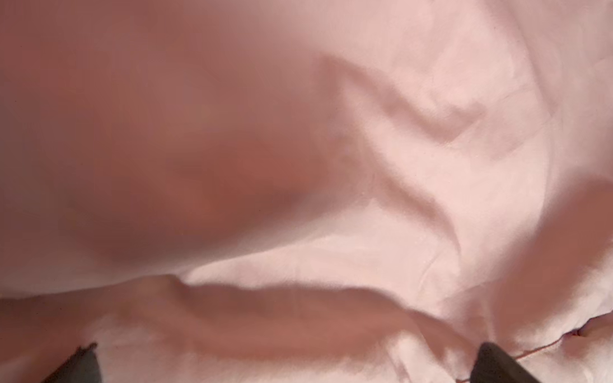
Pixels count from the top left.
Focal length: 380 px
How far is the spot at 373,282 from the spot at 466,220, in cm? They're about 6.5 centimetres apart.
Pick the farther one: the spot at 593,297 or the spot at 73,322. I'd go with the spot at 593,297.
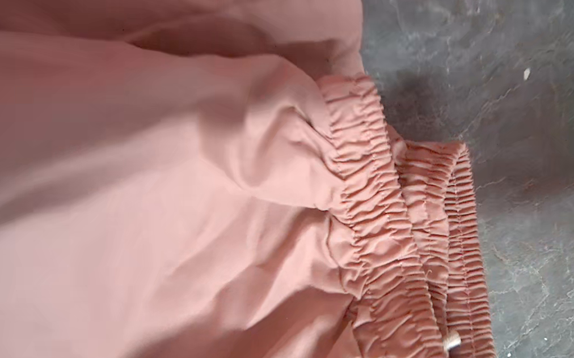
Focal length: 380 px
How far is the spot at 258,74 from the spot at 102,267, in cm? They're about 9.3 centimetres apart.
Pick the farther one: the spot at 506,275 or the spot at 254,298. I'd go with the spot at 506,275.
